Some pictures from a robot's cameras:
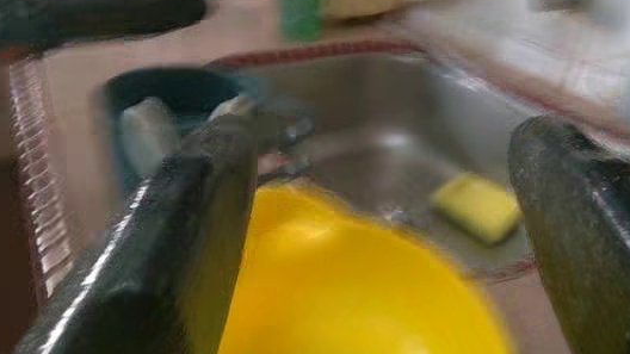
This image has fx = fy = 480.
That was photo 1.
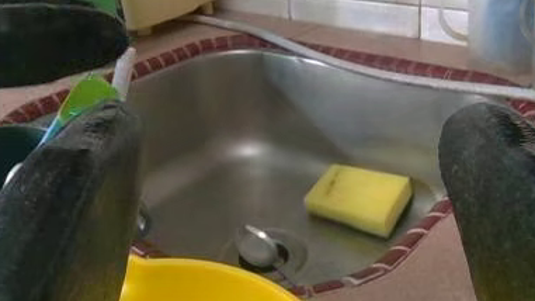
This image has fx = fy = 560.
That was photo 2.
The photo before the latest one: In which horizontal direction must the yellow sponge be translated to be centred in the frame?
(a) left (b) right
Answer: (a)
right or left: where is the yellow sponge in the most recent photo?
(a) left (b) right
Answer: (b)
